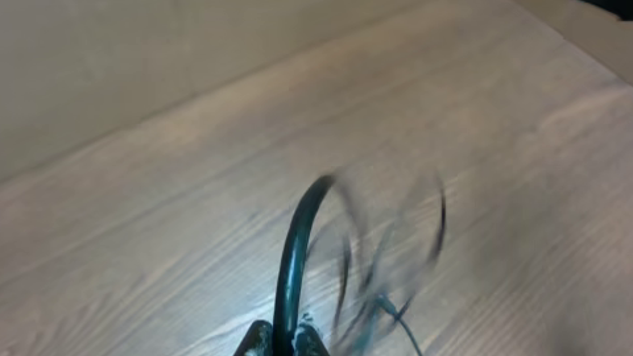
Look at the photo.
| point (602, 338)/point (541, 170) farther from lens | point (541, 170) |
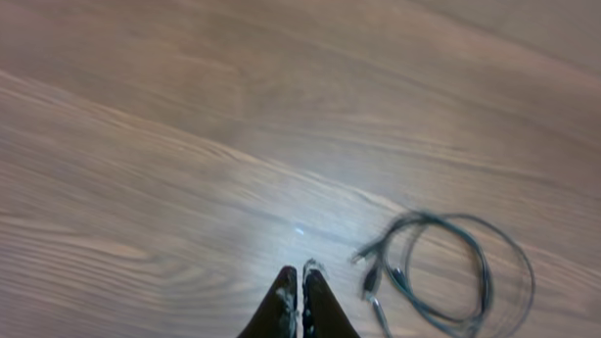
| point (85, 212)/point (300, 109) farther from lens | point (300, 109) |
